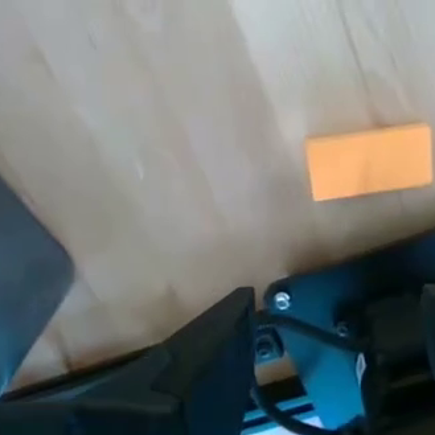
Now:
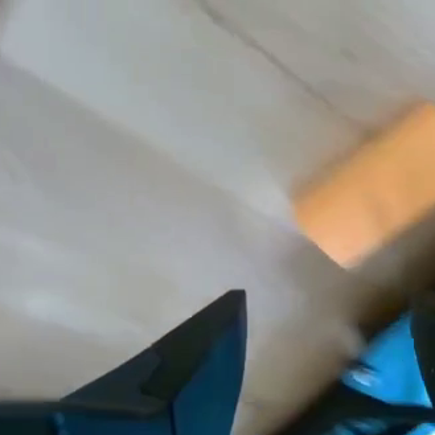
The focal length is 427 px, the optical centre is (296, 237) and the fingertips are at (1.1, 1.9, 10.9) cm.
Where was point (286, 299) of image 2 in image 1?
[256, 214]
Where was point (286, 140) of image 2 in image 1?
[328, 95]
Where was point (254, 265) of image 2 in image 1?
[253, 173]
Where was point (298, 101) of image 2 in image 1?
[349, 73]
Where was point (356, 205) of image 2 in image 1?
[351, 164]
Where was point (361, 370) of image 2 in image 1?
[282, 294]
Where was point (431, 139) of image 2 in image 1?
[416, 144]
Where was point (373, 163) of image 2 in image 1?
[374, 141]
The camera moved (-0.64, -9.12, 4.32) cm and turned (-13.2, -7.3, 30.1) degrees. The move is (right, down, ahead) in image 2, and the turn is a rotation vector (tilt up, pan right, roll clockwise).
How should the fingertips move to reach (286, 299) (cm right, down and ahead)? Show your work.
Same point in image 1: (256, 214)
Lens distortion: small
With the camera's turn undone = (256, 214) rotated by (13.2, 7.3, -30.1) degrees = (276, 127)
Parallax in y = 127 - 299 = -172 px
Pixels from centre = 127 - 237 = -110 px
Depth = (focal length * move down - pixels from centre * move ahead) / parallax = (427 * (-9.12) - (-110) * 4.32) / (-172) = (-3894.24 - (-475.2)) / (-172) = -3419.04 / (-172) = 19.9 cm
Right of the camera = (x - centre x) * depth / focal length = (286 - 296) * 19.9 / 427 = -0.5 cm
Down from the camera = (y - centre y) * depth / focal length = (299 - 237) * 19.9 / 427 = 2.9 cm
Offset = (right, down, depth) - fingertips = (-0.5, 2.9, 19.9) - (1.1, 1.9, 10.9) = (-1.6, 1.0, 9.0) cm
If I closed now, would that point be between the fingertips? no
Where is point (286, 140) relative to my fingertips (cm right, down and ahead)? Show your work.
Same point in image 1: (328, 95)
Lens distortion: small
With the camera's turn undone = (328, 95) rotated by (13.2, 7.3, -30.1) degrees = (275, -34)
Parallax in y = -34 - 140 = -174 px
Pixels from centre = -34 - 237 = -271 px
Depth = (focal length * move down - pixels from centre * move ahead) / parallax = (427 * (-9.12) - (-271) * 4.32) / (-174) = (-3894.24 - (-1170.72)) / (-174) = -2723.52 / (-174) = 15.7 cm
Right of the camera = (x - centre x) * depth / focal length = (286 - 296) * 15.7 / 427 = -0.4 cm
Down from the camera = (y - centre y) * depth / focal length = (140 - 237) * 15.7 / 427 = -3.6 cm
Offset = (right, down, depth) - fingertips = (-0.4, -3.6, 15.7) - (1.1, 1.9, 10.9) = (-1.5, -5.5, 4.8) cm
If I closed now, would that point be between the fingertips? no
